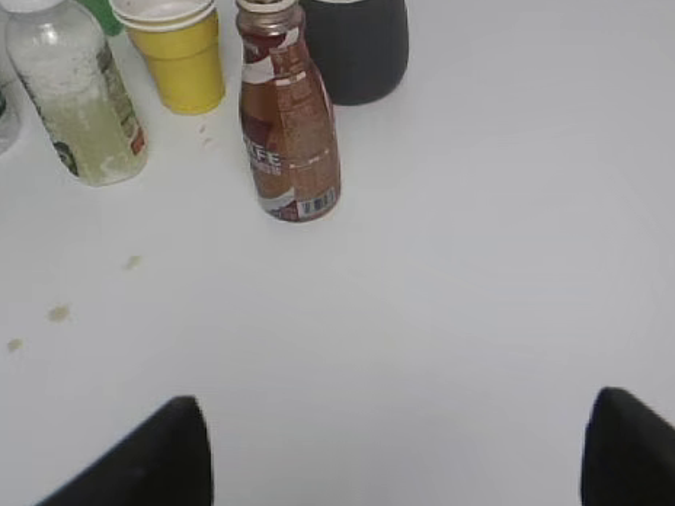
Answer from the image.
fingertip distance (the cup seen at (357, 13)):
42.2 cm.
